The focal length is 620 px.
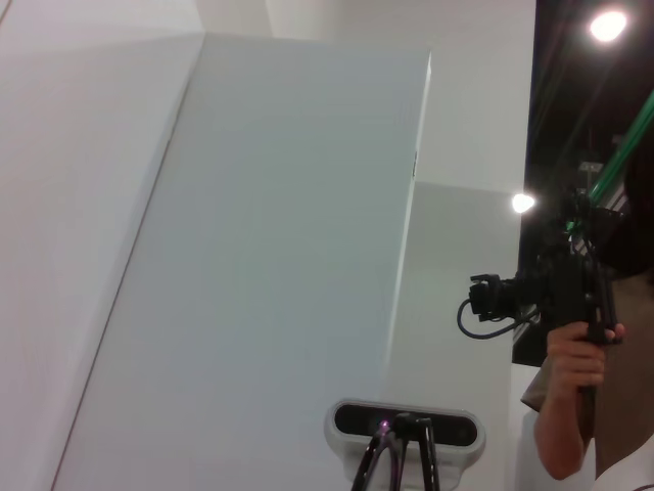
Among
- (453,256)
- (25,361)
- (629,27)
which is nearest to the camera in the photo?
(25,361)

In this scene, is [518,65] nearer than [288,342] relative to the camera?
No

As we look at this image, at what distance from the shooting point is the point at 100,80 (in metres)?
0.781

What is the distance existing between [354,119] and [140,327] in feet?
1.513

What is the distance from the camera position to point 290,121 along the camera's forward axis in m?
1.007

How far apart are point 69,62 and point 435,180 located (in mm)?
1505

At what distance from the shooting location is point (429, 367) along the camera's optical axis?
181.1 cm

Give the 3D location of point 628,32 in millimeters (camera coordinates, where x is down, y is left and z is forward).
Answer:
(-1202, -1714, 3490)

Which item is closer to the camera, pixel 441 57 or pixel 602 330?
pixel 602 330

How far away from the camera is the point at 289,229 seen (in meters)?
0.925

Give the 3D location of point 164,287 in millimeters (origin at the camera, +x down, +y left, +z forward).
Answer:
(57, 224, 893)

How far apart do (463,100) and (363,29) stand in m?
0.493

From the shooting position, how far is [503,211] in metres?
1.997

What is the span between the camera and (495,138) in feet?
6.928

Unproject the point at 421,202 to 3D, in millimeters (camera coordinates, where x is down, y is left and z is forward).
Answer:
(-151, -331, 2034)

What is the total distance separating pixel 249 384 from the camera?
83.5 centimetres

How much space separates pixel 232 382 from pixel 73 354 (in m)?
0.205

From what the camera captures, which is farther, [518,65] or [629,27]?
[629,27]

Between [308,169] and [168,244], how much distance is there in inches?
9.53

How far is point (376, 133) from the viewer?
0.991 meters

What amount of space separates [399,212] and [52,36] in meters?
0.510

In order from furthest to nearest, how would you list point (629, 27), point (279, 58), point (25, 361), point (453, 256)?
point (629, 27), point (453, 256), point (279, 58), point (25, 361)

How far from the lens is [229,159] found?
980 mm
